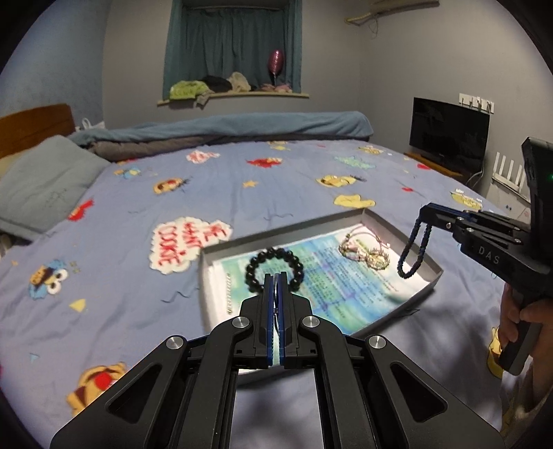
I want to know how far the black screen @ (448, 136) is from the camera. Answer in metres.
The black screen @ (448, 136) sits about 1.066m away.
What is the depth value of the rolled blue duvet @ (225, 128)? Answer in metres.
0.999m.
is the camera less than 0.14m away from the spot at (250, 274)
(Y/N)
N.
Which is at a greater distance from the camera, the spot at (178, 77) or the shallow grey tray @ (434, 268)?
The spot at (178, 77), it's more distant.
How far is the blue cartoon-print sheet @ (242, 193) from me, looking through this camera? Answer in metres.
Maybe 0.514m.
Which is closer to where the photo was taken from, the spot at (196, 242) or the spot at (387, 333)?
The nearer one is the spot at (387, 333).
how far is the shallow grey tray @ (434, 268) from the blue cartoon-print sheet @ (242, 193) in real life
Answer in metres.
They're about 0.436m apart.
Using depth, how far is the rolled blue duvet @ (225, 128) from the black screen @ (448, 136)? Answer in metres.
It comes to 1.527m.
